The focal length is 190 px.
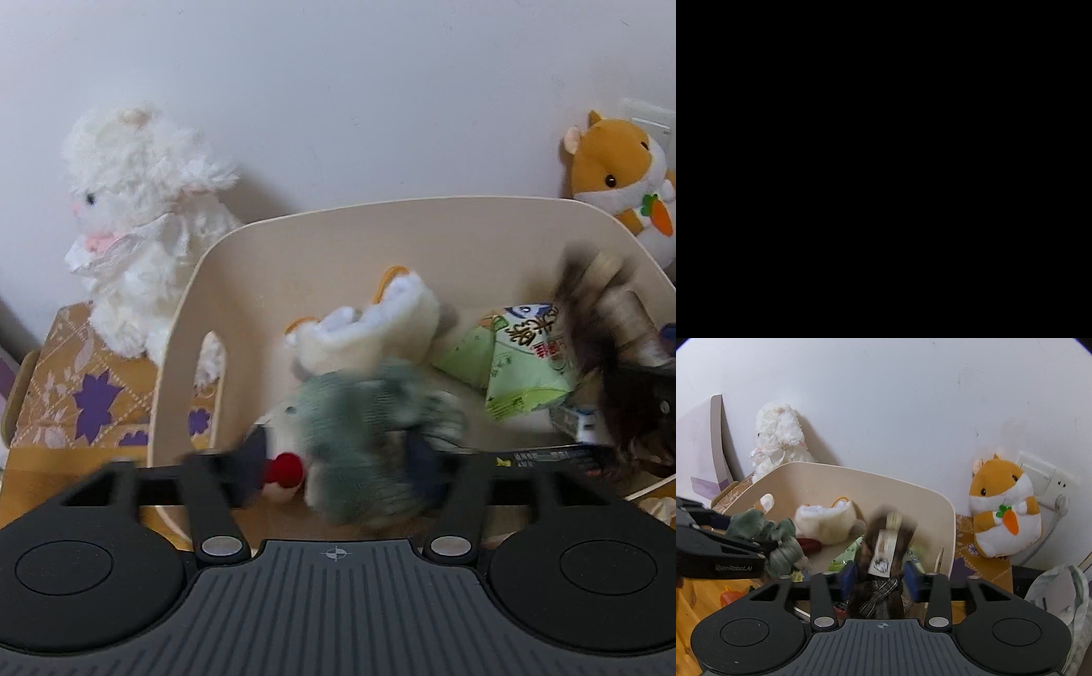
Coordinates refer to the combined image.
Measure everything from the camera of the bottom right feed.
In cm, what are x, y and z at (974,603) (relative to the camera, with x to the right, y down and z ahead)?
(3.7, 3.3, 6.7)

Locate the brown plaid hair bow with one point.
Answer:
(884, 546)

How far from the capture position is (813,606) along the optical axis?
0.066 m

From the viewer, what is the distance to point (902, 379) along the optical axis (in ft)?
0.844

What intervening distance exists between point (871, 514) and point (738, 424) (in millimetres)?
494

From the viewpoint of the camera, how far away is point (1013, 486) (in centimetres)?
24.0

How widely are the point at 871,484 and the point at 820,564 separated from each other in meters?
0.148

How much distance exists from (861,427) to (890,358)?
0.475 feet

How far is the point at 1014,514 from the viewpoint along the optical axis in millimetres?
250

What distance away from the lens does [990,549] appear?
291 mm

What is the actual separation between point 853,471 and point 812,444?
0.188 meters

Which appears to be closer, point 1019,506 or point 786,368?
point 1019,506

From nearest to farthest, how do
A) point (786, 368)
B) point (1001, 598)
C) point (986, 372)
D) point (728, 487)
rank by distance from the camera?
point (1001, 598) → point (986, 372) → point (786, 368) → point (728, 487)

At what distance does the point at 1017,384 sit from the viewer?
194 mm

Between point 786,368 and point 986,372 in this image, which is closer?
point 986,372

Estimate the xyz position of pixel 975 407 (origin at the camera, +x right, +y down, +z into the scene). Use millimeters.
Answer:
(152, -186, 251)

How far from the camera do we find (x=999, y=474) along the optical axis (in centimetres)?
25.2

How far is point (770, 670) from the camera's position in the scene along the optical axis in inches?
1.28
